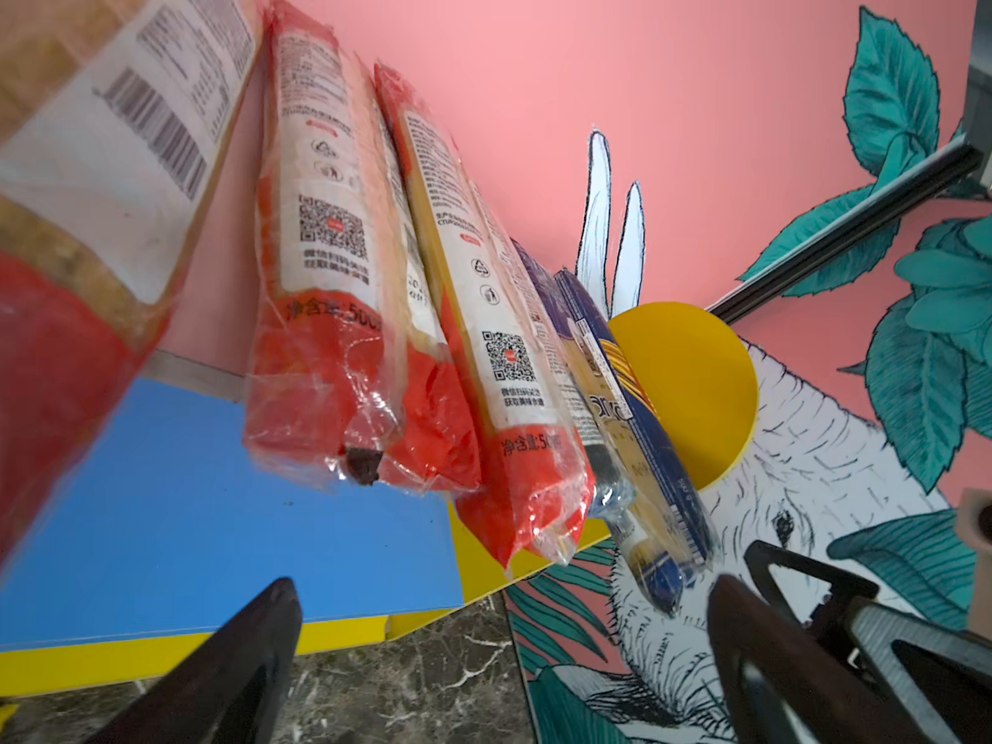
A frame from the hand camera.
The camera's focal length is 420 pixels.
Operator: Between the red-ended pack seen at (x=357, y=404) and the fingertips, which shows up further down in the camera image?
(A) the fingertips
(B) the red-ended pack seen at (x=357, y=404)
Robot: A
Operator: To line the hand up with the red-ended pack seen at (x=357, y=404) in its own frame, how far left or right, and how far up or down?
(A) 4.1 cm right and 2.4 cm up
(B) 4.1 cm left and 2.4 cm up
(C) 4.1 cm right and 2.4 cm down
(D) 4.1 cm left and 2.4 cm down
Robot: B
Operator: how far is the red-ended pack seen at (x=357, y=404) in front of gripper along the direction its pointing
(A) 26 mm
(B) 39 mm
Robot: B
